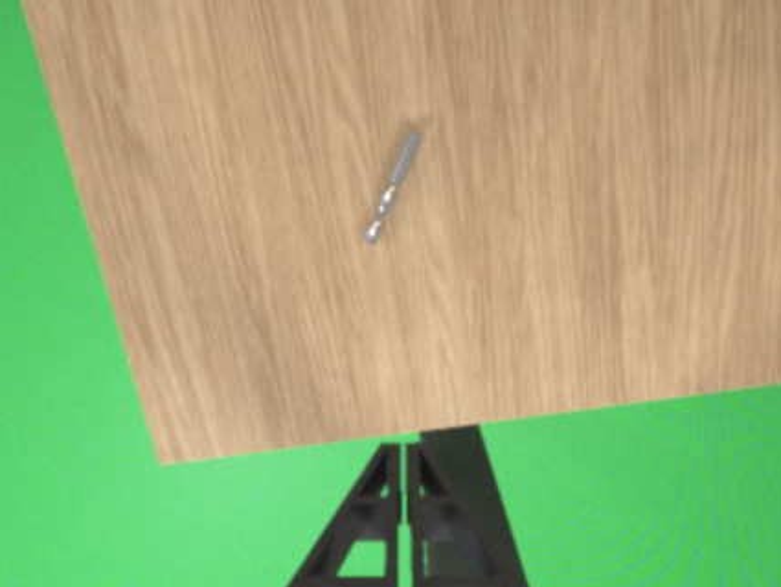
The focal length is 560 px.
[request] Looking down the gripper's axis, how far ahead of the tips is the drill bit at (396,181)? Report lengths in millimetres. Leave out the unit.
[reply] 285
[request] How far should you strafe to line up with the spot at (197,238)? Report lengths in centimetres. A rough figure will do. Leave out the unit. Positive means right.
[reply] -14
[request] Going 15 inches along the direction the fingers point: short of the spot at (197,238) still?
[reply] No.
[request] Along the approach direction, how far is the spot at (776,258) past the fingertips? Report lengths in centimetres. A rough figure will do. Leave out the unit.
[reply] 28
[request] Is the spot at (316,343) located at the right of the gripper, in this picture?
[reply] No.
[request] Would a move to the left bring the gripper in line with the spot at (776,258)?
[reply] No.
